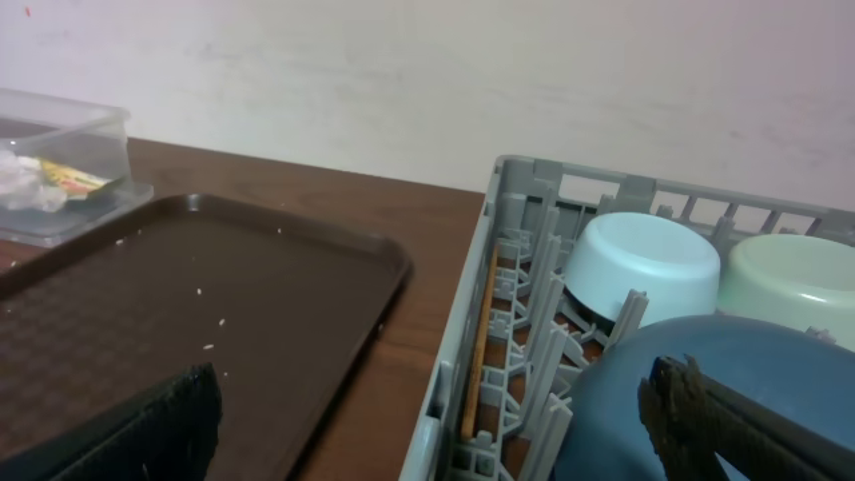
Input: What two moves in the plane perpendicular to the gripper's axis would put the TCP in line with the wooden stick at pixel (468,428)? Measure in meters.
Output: 0.026 meters right, then 0.138 meters down.
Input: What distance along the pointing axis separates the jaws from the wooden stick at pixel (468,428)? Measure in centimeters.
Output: 11.5 centimeters.
